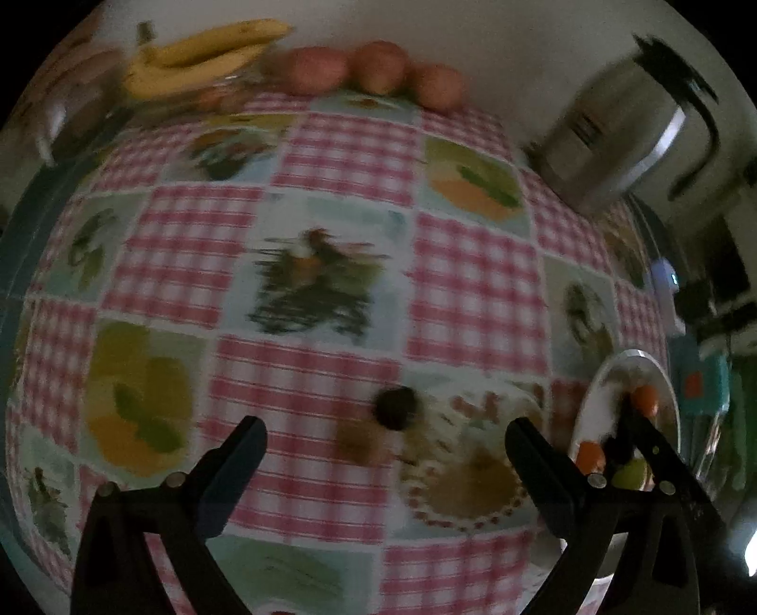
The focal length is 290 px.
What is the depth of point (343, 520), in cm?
15.4
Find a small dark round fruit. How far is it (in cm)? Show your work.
Pixel: (396, 408)
Edge pixels: (371, 408), (419, 408)
Apparent size = 419 − 371 = 48 px
True size ≈ 2.8 cm
Distance from the camera = focal length × true size ÷ apparent size = 290 × 2.8 ÷ 48 = 16.9 cm
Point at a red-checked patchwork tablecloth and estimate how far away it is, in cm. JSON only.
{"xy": [330, 156], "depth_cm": 22.7}
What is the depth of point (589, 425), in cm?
20.4
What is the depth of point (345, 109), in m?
0.255
